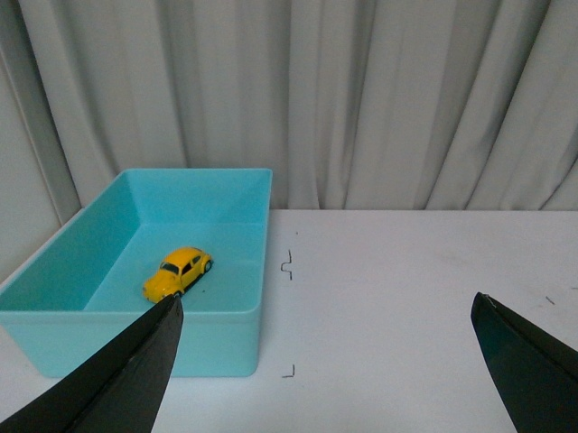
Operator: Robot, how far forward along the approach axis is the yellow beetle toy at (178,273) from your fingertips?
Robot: 26.4 centimetres
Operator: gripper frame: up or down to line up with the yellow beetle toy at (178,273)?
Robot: down
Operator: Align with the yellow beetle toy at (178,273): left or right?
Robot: left
